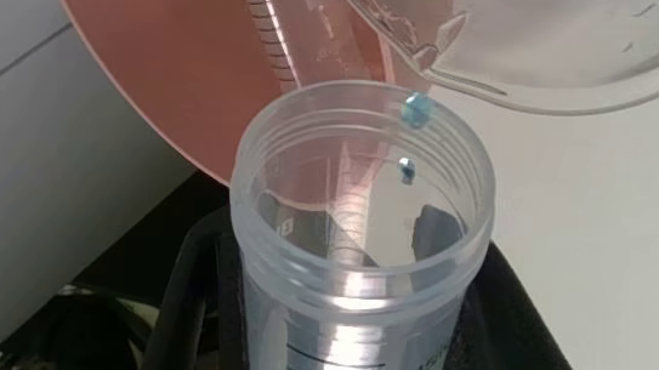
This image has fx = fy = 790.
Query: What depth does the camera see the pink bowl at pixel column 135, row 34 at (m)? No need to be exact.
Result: 0.29 meters or so.
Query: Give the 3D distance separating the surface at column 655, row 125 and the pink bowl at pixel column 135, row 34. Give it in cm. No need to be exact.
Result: 18 centimeters
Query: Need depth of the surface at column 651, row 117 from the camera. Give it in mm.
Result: Estimated at 255 millimeters.
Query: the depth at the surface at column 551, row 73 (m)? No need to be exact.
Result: It's roughly 0.27 meters from the lens.
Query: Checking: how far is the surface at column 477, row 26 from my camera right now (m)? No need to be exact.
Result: Somewhere near 0.28 meters.
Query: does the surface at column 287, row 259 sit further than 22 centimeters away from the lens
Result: no
